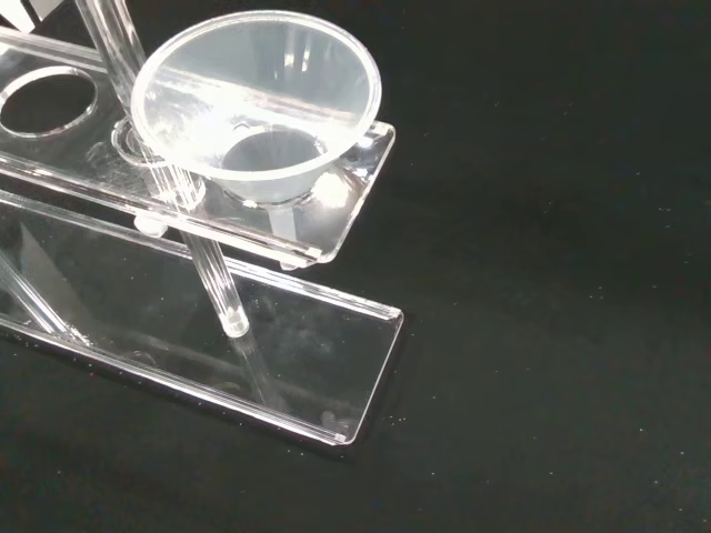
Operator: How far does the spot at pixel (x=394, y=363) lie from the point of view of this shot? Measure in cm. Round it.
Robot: 42 cm
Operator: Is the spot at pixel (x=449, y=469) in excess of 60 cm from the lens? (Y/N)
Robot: N
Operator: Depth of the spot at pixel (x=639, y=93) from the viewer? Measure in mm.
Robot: 543 mm
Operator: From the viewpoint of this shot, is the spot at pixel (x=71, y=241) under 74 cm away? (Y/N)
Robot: Y
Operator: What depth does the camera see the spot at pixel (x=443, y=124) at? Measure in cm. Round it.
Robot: 54 cm
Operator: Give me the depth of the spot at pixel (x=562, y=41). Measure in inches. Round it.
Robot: 23 in
